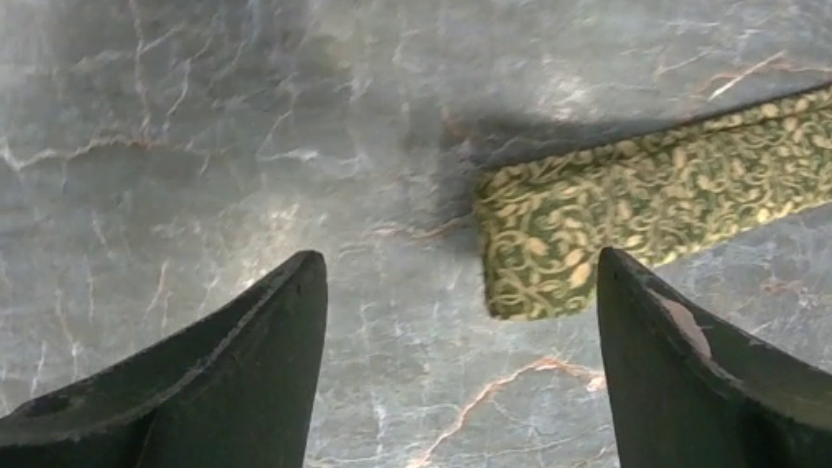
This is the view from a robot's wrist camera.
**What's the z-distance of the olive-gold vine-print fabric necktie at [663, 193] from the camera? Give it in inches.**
8.0

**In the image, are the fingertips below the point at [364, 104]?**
yes

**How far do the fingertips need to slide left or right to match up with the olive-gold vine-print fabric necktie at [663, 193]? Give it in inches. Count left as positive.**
-2.3

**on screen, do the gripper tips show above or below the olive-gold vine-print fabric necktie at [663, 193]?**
below

